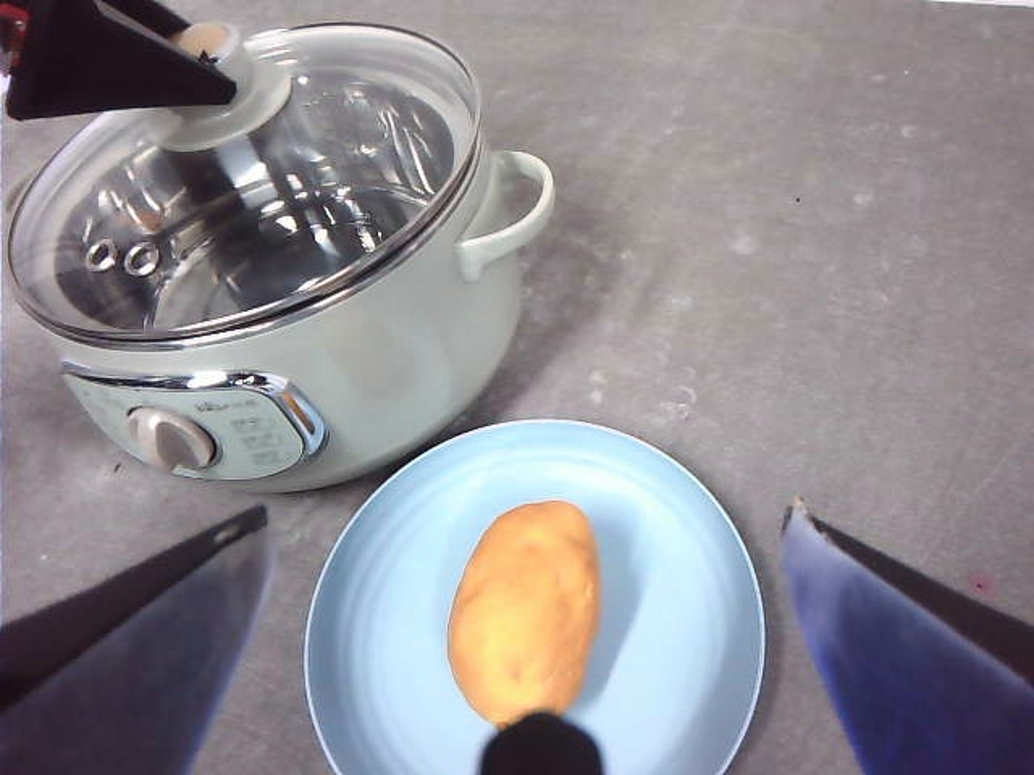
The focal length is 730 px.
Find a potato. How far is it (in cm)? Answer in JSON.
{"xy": [525, 606], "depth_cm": 28.5}
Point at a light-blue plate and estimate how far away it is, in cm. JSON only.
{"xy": [672, 682], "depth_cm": 6.5}
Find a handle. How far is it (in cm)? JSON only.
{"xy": [475, 251], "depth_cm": 33.4}
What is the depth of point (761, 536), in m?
0.354
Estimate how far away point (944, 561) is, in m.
0.334
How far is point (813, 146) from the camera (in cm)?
52.9
